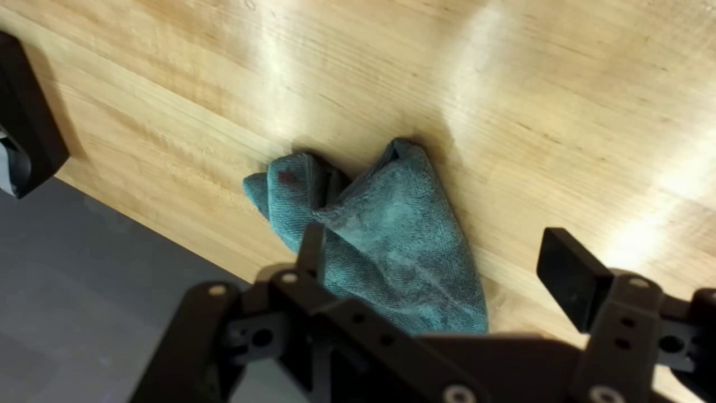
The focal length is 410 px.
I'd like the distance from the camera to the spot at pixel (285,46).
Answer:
10 inches.
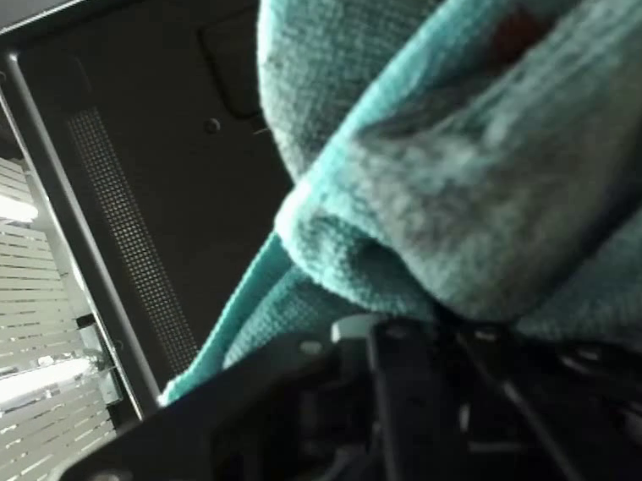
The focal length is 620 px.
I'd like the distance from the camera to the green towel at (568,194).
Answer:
5 inches.
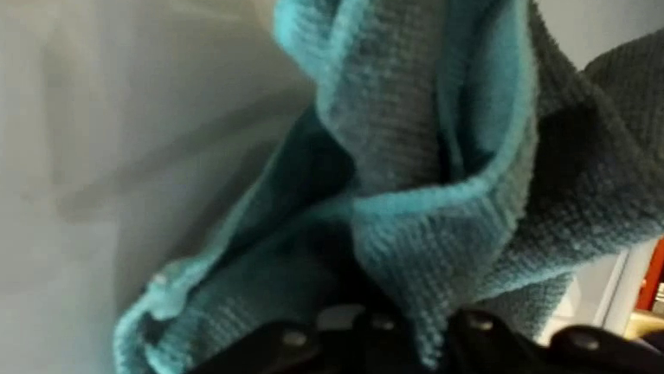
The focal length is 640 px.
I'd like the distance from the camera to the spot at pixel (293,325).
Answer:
5 inches.
